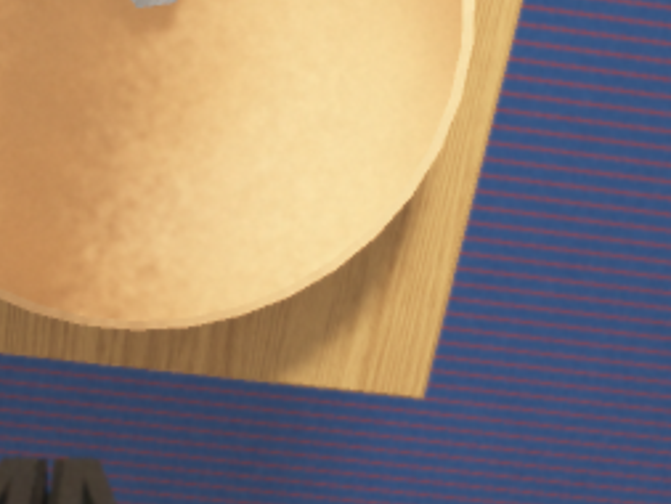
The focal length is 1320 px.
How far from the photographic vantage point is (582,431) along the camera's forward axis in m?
1.533

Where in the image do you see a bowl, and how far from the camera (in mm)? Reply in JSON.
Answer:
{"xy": [115, 99], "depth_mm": 397}

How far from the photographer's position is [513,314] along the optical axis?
1458 mm

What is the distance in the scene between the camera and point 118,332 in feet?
1.426

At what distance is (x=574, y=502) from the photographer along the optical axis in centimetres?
157.4

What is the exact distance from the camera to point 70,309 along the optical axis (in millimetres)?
380

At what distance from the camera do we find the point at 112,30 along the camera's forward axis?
0.388m

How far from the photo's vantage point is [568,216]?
55.80 inches
